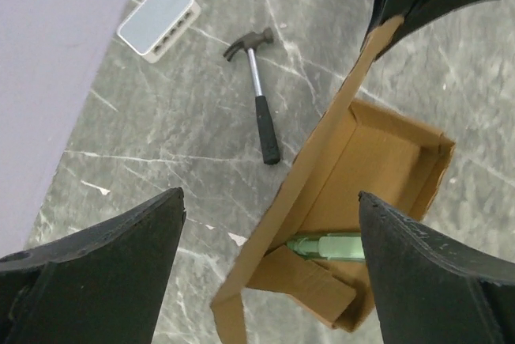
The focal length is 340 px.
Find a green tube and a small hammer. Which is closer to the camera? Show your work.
Green tube: pixel (330, 247), depth ≈ 32.1 cm
Small hammer: pixel (260, 106), depth ≈ 39.0 cm
Comparison: 32.1 < 39.0
Closer: green tube
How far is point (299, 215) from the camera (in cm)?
35.1
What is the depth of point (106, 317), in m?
0.084
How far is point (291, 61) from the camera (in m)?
0.408
